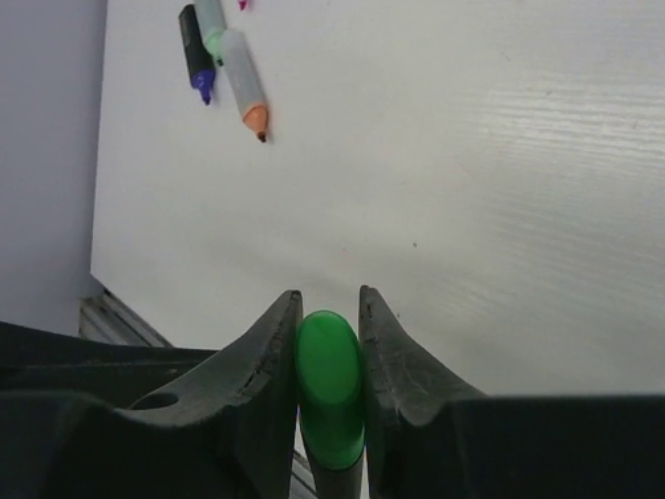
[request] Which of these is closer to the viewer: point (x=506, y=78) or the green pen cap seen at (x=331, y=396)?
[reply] The green pen cap seen at (x=331, y=396) is the nearer one.
